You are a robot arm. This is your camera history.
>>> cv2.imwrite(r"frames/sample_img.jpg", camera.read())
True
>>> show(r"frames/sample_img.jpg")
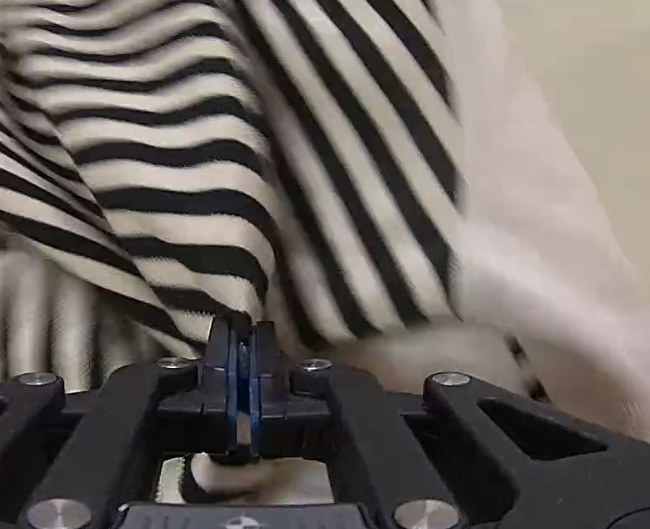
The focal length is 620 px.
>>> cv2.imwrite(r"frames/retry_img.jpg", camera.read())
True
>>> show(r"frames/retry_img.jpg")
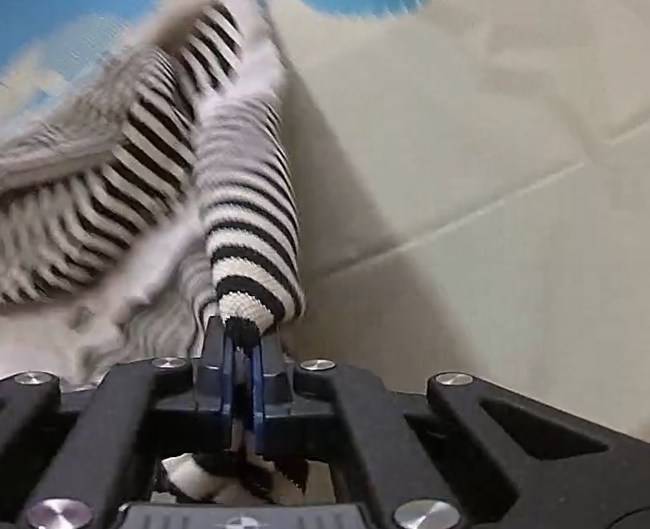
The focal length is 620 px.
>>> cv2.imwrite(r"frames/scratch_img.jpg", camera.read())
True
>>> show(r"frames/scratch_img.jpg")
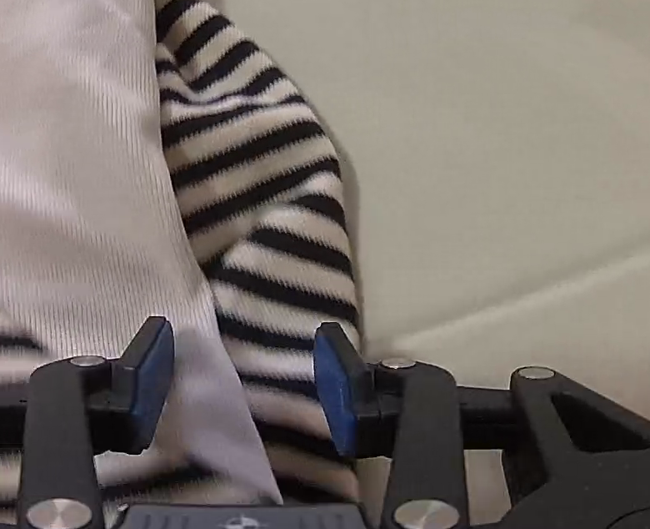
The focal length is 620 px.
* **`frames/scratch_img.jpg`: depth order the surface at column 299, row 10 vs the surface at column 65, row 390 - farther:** the surface at column 299, row 10
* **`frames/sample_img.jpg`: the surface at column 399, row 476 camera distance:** 0.070 m
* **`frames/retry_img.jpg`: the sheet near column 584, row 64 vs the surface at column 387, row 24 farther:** the surface at column 387, row 24
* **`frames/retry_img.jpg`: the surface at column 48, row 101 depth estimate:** 0.655 m
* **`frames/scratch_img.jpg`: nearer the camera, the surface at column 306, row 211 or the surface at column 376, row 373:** the surface at column 376, row 373
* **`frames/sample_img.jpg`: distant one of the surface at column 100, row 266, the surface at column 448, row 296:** the surface at column 448, row 296
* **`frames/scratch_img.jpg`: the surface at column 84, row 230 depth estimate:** 0.147 m
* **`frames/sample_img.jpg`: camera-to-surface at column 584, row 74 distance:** 0.216 m
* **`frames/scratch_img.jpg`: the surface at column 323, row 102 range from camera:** 0.236 m
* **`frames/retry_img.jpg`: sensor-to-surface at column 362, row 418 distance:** 0.085 m
